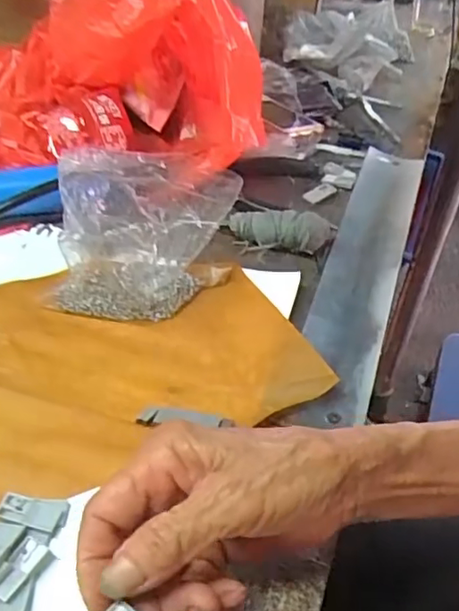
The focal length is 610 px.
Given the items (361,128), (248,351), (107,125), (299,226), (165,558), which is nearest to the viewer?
(165,558)

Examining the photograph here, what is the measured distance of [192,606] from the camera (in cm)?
21.4

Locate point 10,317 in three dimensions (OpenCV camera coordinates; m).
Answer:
(-0.140, 0.009, 0.400)

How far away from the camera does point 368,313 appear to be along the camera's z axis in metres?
0.408

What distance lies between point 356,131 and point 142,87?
0.212 m

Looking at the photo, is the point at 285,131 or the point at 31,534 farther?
the point at 285,131

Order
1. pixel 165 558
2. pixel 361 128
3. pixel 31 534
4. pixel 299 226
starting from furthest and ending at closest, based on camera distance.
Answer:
pixel 361 128 → pixel 299 226 → pixel 31 534 → pixel 165 558

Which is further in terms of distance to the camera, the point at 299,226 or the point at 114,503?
the point at 299,226

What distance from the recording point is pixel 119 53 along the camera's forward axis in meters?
0.535

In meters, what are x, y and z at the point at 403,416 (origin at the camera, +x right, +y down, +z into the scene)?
(0.347, 0.221, 1.174)

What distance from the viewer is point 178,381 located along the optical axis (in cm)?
36.0

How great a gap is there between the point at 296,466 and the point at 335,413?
0.123 metres

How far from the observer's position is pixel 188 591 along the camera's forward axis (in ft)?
0.712

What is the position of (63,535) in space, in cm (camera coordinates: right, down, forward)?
(-7.8, 10.9, 28.0)

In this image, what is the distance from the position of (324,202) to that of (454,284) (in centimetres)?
112.6

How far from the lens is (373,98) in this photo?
680 millimetres

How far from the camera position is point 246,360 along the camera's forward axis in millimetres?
373

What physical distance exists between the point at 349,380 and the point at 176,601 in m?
0.178

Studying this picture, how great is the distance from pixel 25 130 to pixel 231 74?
19.1 centimetres

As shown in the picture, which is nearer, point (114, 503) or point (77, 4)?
point (114, 503)

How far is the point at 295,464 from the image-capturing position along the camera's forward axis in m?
0.224

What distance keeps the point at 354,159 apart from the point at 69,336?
12.92 inches

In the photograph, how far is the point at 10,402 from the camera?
34.0 cm
